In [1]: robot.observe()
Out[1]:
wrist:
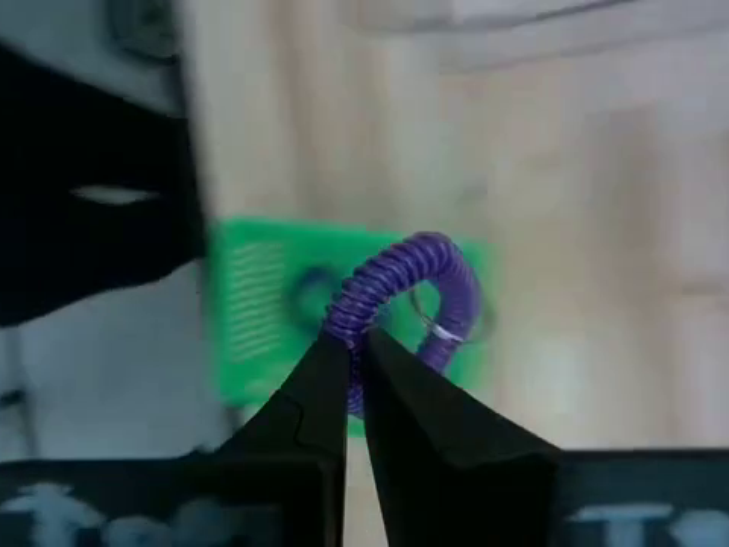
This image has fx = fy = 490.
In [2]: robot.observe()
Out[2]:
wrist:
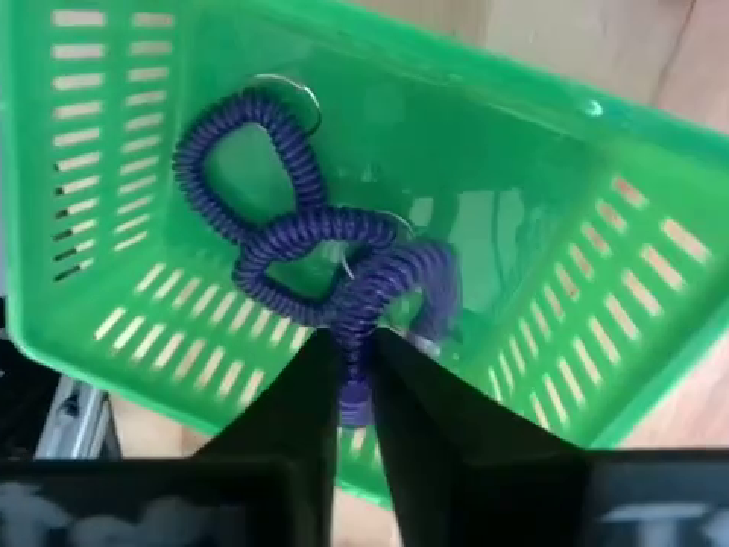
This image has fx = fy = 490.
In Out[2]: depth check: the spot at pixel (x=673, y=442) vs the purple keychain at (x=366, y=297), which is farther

The spot at pixel (x=673, y=442)

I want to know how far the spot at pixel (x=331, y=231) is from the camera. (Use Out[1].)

11.7 inches

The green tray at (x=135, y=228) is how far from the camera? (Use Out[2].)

6.0 inches

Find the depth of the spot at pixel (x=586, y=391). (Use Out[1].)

10.9 inches

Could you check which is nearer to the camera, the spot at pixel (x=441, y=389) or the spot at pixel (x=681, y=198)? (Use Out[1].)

The spot at pixel (x=441, y=389)

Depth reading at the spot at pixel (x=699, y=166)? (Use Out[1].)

9.8 inches

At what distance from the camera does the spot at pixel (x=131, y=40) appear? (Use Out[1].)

11.8 inches

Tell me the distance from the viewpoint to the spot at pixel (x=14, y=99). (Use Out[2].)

3.8 inches

